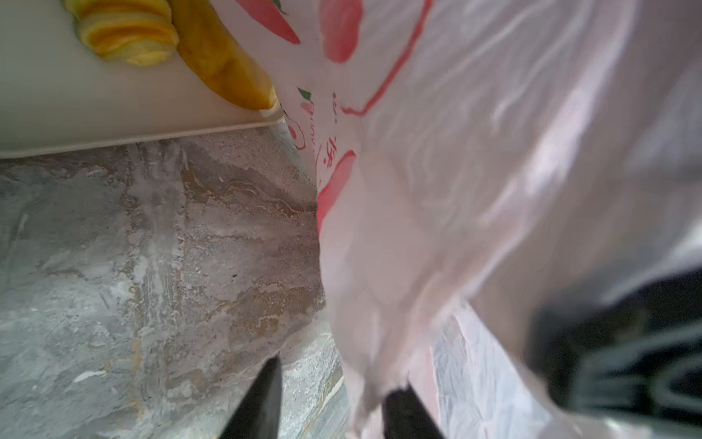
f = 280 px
In this photo, of the surface at (256,269) and the surface at (121,183), the more distant one is the surface at (256,269).
The camera sees the surface at (208,316) at a depth of 22 cm.
Relative to the camera, the surface at (223,65) sits at a depth of 25 cm.
From the camera's viewpoint, the closer of the surface at (1,425) and the surface at (30,29) is the surface at (1,425).
The distance from the camera to the surface at (84,335) is 17 cm.
